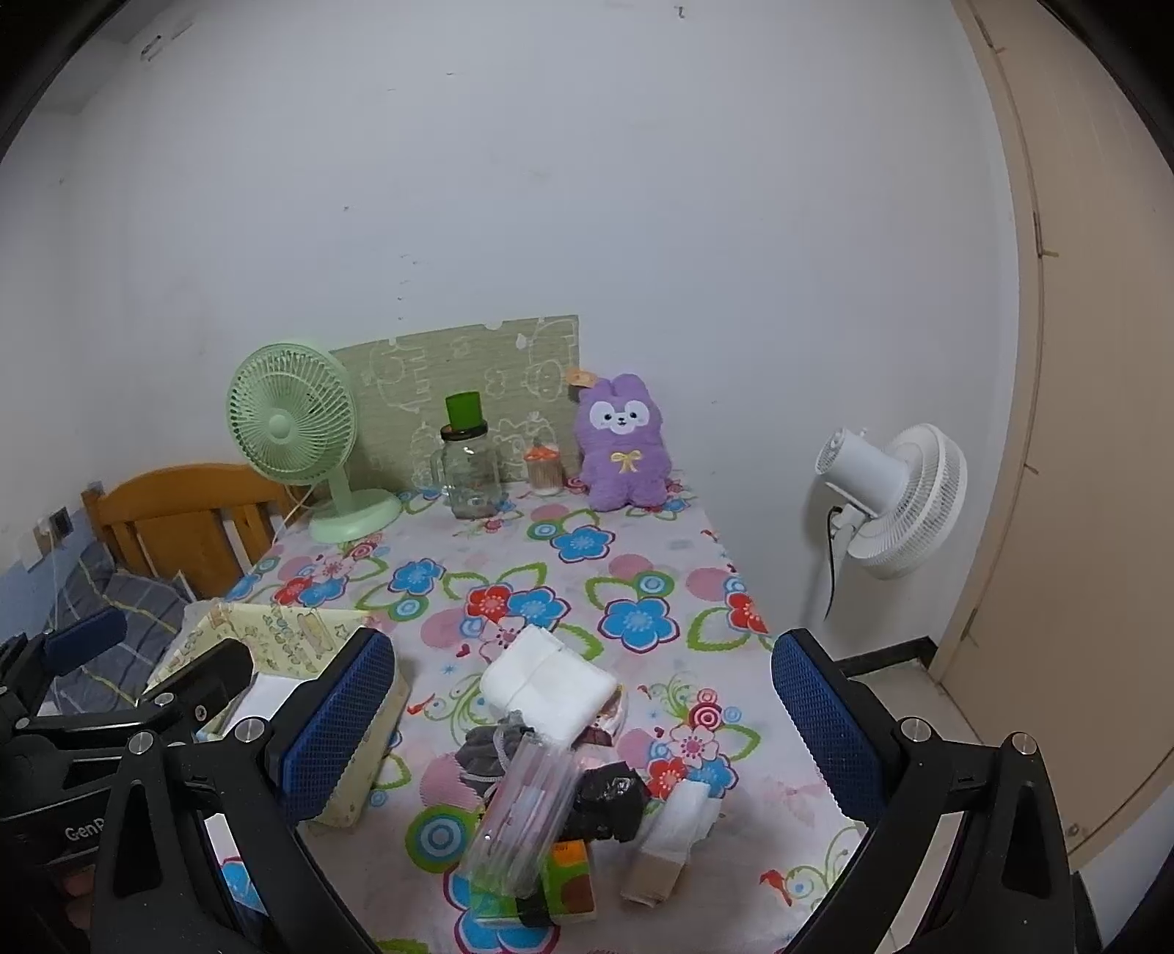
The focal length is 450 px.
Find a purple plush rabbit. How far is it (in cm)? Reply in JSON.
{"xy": [624, 445], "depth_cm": 65.8}
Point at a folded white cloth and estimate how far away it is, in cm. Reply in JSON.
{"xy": [547, 683], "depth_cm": 31.2}
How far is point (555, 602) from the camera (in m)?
0.483
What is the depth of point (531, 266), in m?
0.654
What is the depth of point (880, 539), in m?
0.632
